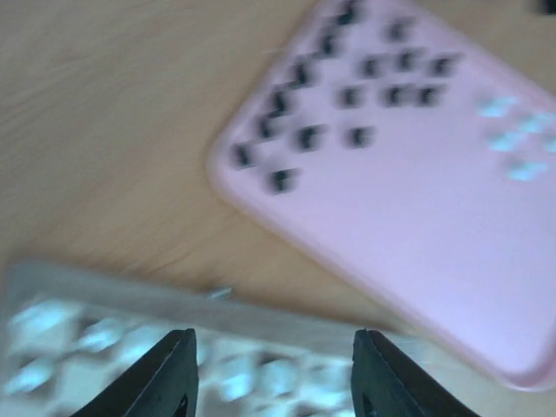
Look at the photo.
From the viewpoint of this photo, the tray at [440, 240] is 31.5 cm away.
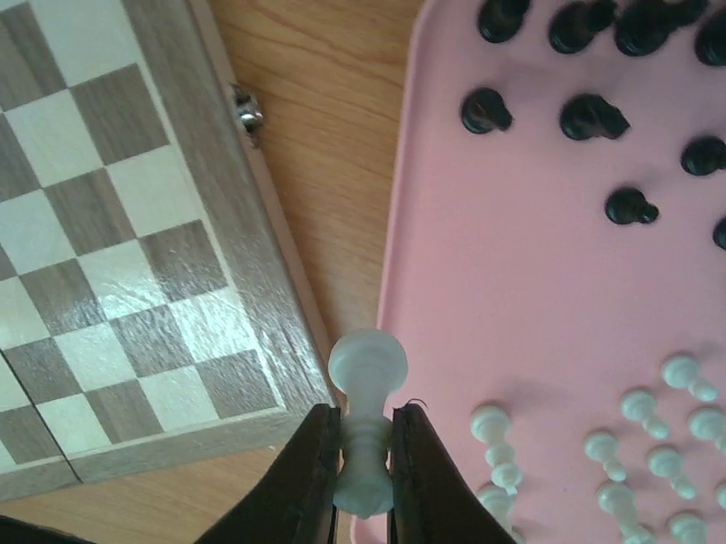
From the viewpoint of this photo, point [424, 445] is 7.0 cm away.
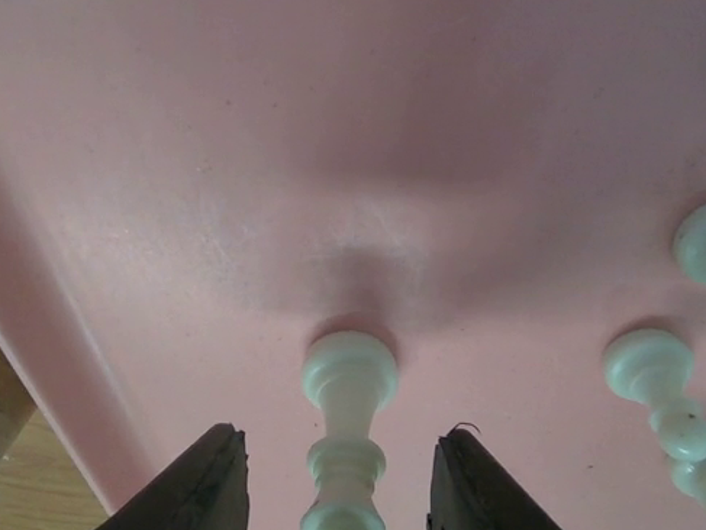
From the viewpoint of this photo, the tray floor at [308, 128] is 9.3 cm away.
